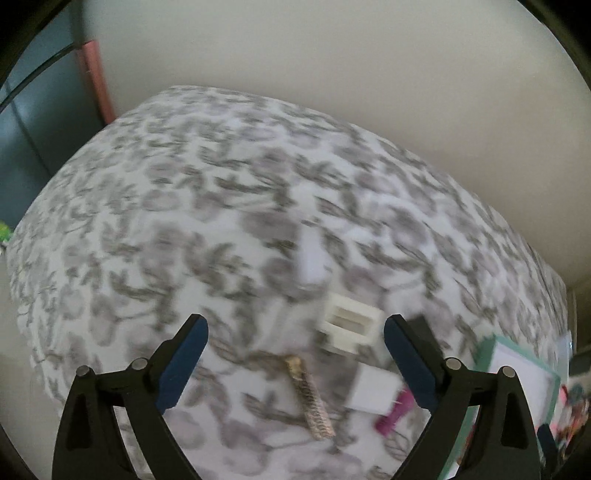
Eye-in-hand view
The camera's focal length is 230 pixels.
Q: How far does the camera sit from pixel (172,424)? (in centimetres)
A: 14.6 cm
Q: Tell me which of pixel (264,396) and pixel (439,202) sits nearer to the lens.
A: Pixel (264,396)
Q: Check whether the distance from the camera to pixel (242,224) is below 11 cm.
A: No
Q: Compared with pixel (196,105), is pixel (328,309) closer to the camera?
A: Yes
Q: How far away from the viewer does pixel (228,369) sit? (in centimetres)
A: 18.1 cm
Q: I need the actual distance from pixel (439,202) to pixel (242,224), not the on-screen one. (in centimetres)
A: 29.4 cm
